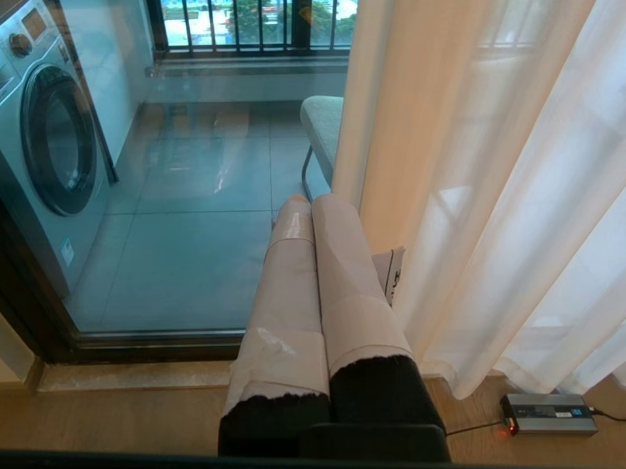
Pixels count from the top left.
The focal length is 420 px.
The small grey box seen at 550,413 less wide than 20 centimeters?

yep

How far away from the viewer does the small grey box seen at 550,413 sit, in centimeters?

It's roughly 118.3 centimeters from the lens.

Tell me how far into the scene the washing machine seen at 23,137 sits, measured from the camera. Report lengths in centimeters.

79.1 centimeters from the camera.

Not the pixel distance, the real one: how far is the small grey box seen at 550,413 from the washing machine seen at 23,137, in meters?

Around 1.477 meters.

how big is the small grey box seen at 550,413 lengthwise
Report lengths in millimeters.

Approximately 237 millimeters.

